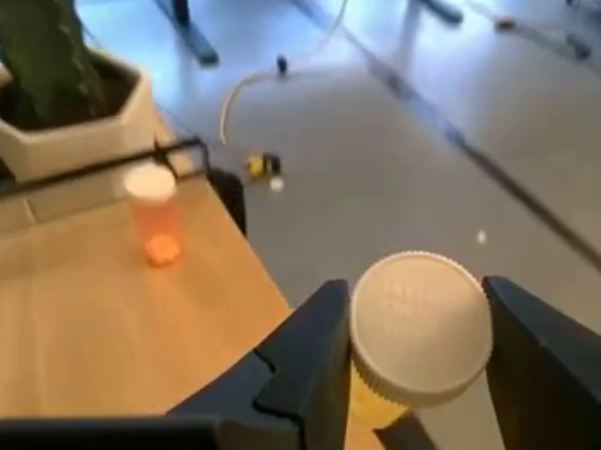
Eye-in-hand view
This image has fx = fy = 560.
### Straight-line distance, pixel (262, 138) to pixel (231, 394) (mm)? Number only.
2063

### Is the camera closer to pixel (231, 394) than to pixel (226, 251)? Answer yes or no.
yes

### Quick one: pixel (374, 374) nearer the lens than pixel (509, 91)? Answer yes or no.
yes

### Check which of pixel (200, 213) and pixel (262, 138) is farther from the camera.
pixel (262, 138)

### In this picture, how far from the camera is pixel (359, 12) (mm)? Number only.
2913

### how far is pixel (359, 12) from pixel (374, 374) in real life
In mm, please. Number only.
3070

